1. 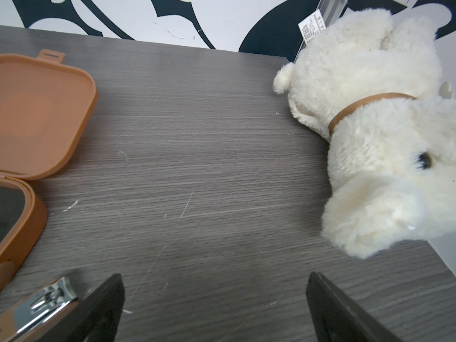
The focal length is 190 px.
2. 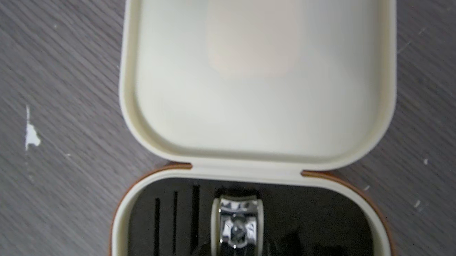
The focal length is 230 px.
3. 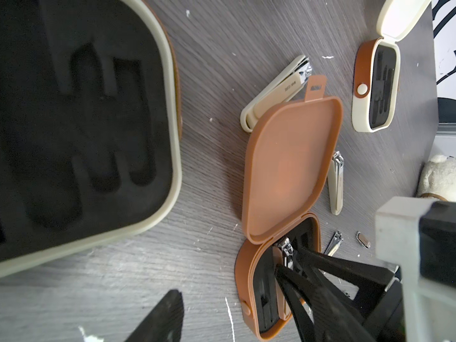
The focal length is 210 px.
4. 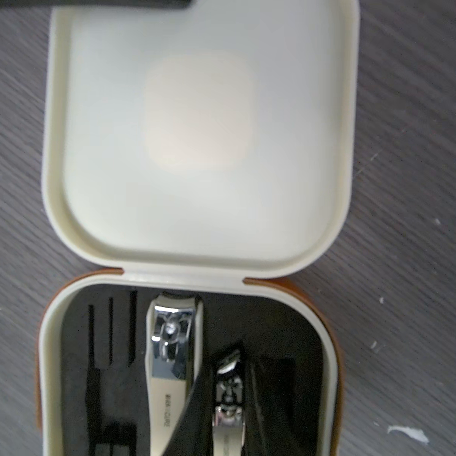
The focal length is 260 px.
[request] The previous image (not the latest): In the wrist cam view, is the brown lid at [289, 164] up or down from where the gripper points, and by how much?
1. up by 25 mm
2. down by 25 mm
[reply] 1
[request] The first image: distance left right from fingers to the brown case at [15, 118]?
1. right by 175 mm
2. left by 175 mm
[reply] 2
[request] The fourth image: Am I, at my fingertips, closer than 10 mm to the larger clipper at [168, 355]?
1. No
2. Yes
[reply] 1
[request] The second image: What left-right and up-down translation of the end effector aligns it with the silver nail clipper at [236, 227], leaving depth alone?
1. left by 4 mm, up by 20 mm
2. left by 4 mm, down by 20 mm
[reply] 1
